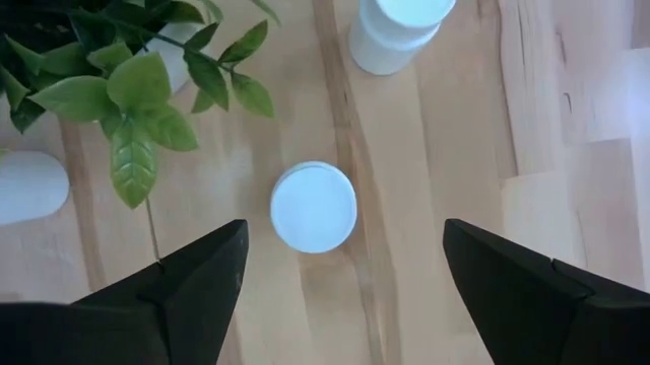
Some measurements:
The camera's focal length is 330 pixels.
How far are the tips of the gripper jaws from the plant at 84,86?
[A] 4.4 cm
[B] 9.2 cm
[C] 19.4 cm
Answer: [B] 9.2 cm
